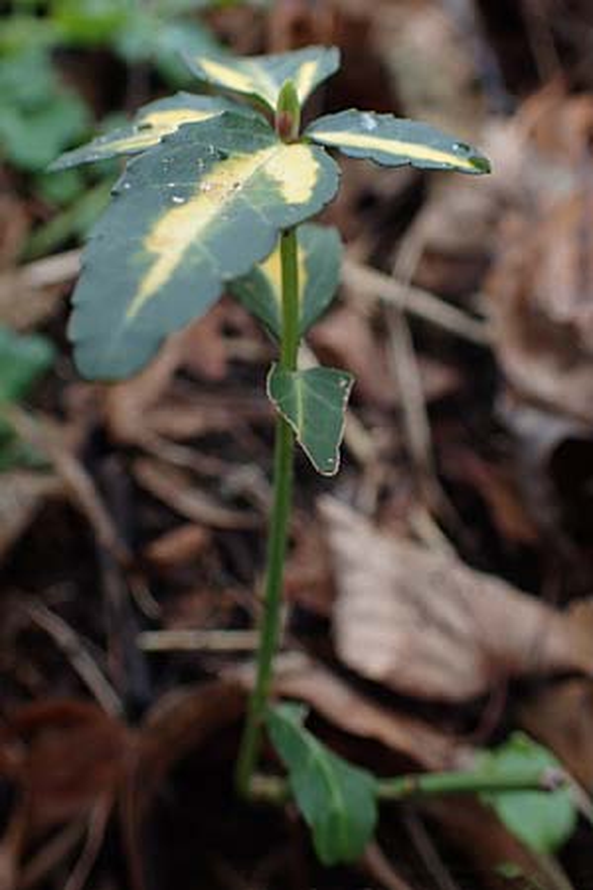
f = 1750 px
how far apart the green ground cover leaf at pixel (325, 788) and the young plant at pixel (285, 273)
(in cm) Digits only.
7.2
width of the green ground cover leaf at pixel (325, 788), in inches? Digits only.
0.4
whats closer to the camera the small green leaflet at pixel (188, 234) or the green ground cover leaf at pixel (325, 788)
small green leaflet
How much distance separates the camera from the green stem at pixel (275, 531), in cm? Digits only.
23.0
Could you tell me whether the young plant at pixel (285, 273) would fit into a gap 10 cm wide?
Yes.
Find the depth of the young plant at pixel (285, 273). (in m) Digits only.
0.211
